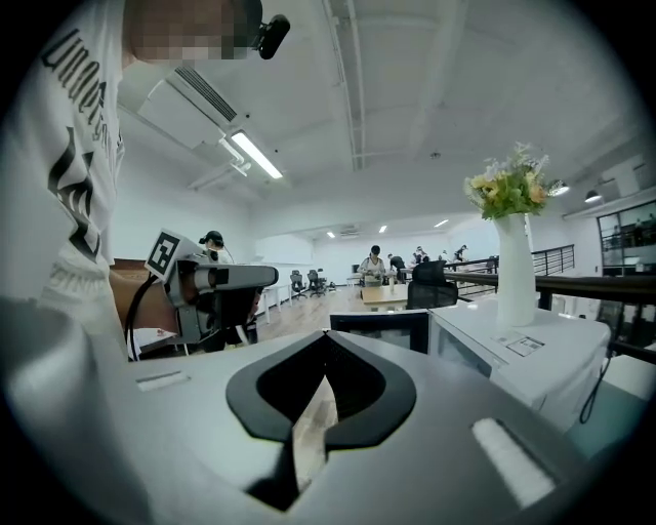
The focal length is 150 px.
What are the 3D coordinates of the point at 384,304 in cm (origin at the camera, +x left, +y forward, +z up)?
(-62.3, 161.0, -50.7)

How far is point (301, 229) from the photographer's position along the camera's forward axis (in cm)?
369.6

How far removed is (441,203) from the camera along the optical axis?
299.8cm

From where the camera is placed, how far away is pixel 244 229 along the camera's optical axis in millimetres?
3698

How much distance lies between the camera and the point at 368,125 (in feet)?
7.08

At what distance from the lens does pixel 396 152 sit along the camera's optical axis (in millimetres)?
2697

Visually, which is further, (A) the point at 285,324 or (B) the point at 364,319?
(A) the point at 285,324

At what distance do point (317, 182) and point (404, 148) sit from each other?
2.12 m

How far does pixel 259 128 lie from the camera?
1.94 metres

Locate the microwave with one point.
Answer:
(522,349)

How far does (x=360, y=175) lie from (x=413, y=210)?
4.811ft

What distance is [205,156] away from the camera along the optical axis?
193.2 centimetres

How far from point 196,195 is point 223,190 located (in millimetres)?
754

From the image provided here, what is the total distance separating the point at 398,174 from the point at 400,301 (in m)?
2.97

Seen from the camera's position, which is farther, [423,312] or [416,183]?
[416,183]

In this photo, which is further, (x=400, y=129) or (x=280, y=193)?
(x=280, y=193)

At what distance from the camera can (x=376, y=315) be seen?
0.49 meters

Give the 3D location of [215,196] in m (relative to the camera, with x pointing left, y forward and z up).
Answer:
(2.401, 2.775, 1.315)
